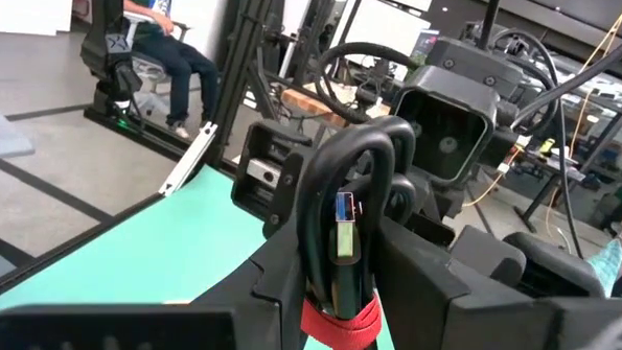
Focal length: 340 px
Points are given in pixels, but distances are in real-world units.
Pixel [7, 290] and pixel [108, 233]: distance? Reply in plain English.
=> The distance of pixel [7, 290] from pixel [108, 233] is about 12.0 centimetres.
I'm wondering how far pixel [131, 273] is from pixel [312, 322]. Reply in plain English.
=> The distance of pixel [312, 322] from pixel [131, 273] is about 36.8 centimetres.
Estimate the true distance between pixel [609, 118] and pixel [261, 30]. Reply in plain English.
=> The 3D distance between pixel [609, 118] and pixel [261, 30] comes to 459.9 centimetres.
